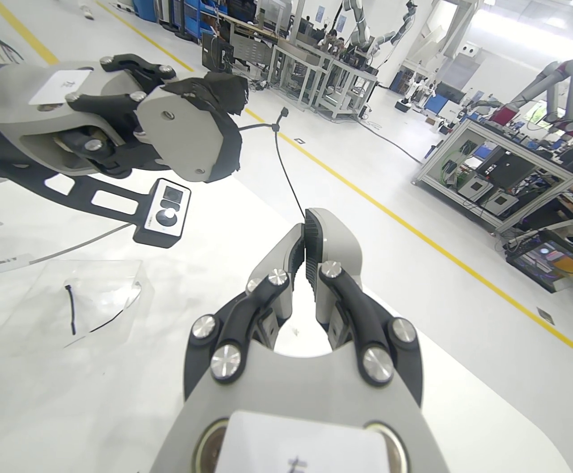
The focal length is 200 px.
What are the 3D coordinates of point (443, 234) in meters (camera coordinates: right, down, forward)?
(1.506, 0.138, 2.135)

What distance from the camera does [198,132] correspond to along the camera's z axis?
0.13 meters

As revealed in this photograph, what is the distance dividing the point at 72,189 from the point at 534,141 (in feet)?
12.10

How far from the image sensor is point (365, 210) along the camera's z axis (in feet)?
6.36

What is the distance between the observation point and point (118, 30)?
2918 millimetres

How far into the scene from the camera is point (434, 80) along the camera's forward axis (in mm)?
4978

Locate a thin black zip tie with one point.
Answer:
(287, 174)

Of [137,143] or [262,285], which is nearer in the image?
[262,285]

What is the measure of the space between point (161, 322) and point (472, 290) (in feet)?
7.12

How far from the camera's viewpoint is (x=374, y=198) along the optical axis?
2169mm

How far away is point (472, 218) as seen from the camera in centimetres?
267.2

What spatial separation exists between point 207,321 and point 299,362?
34mm

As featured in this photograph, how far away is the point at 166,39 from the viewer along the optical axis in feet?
11.16

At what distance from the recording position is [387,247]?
65.62 inches

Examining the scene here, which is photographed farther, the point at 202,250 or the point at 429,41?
the point at 429,41

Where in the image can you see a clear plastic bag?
(103, 291)

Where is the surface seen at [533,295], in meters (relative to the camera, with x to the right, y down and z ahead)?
(2.220, 0.715, 1.917)

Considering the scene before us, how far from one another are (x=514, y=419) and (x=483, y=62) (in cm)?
654.0

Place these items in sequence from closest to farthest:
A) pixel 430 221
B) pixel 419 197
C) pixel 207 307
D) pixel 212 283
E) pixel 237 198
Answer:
pixel 207 307 → pixel 212 283 → pixel 237 198 → pixel 430 221 → pixel 419 197
